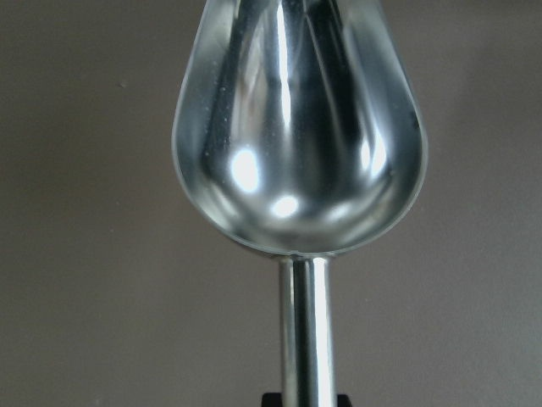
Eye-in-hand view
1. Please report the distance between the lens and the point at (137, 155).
283 mm
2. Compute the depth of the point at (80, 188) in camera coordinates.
283 mm
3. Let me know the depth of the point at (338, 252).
128 mm
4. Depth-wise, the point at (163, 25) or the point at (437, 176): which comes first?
the point at (437, 176)
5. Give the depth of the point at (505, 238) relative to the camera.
245 mm
